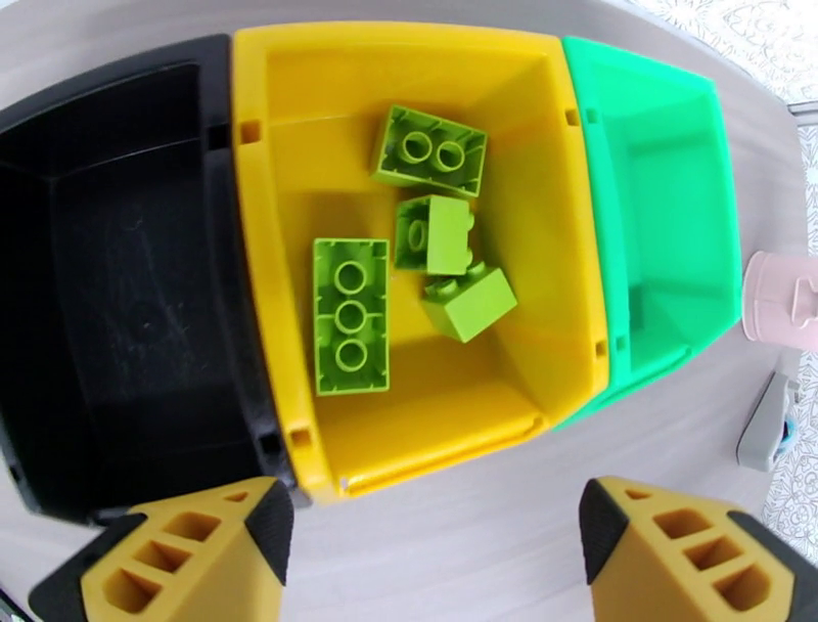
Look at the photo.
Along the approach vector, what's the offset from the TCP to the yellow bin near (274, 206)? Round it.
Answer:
~0.05 meters
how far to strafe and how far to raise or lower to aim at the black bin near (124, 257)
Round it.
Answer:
0.14 meters left, 0.03 meters up
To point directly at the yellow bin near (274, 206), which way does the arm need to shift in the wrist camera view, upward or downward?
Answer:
up
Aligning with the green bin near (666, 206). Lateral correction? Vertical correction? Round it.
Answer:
0.15 meters right, 0.03 meters up
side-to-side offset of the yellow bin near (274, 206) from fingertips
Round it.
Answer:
0.04 meters left
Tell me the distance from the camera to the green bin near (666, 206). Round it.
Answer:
~0.23 meters
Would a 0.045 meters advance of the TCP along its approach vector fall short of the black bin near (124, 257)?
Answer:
yep
